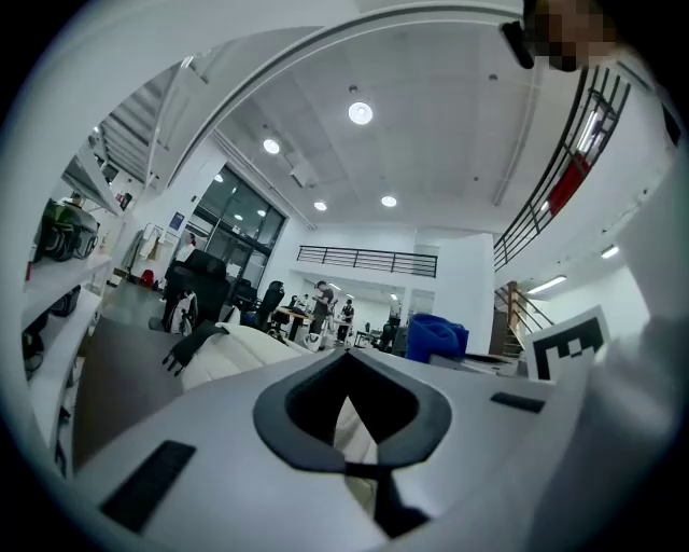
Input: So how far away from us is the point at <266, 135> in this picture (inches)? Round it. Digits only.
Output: 167
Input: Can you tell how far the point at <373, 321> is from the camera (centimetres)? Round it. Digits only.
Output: 749
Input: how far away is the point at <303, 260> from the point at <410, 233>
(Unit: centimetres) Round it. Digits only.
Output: 498
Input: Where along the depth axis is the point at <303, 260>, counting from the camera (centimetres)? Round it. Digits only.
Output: 755
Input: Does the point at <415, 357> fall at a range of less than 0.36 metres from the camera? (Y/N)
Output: Y
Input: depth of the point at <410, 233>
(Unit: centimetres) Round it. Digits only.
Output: 636
